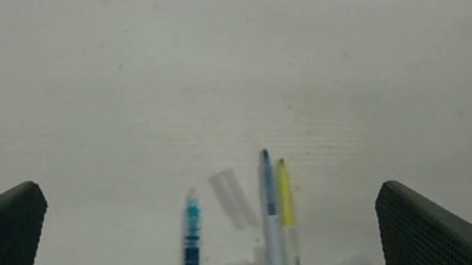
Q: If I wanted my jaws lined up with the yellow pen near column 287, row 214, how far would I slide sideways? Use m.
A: Should be 0.045 metres to the right.
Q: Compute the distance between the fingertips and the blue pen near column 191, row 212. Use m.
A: The blue pen near column 191, row 212 is 0.216 metres away.
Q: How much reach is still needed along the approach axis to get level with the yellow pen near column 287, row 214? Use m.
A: 0.128 metres from the fingertips.
